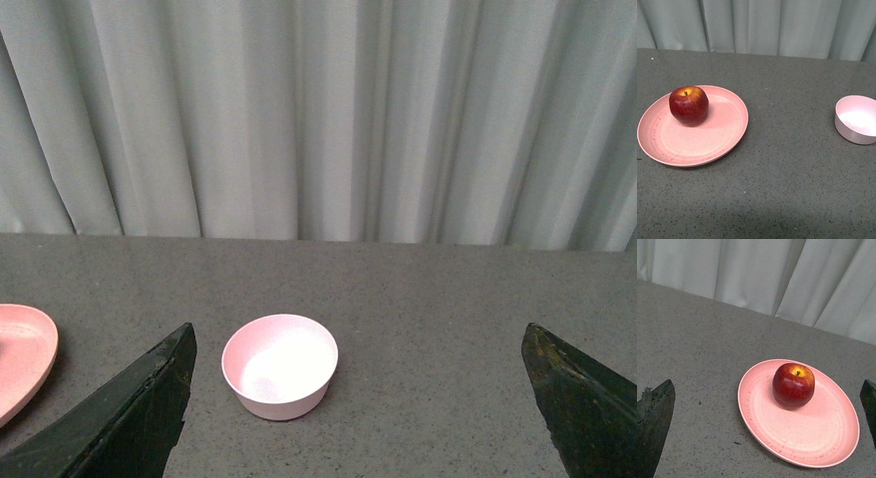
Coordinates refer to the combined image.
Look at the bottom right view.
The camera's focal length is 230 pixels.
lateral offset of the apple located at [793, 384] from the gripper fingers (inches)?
2.8in to the right
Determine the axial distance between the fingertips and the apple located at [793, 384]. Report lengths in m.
~0.215m
